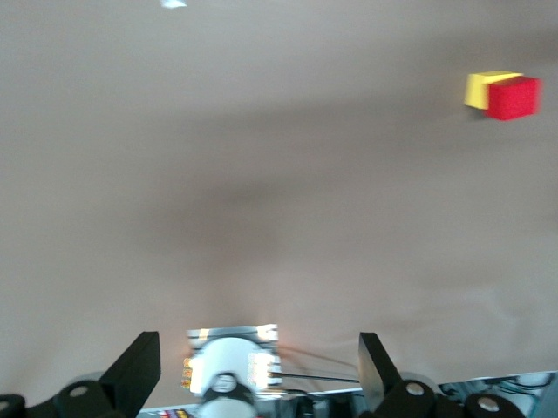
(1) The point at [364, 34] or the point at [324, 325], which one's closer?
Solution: the point at [364, 34]
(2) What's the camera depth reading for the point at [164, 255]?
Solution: 668 mm
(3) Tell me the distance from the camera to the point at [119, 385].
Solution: 114 mm
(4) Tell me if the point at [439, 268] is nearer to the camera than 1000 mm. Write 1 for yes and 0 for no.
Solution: 1
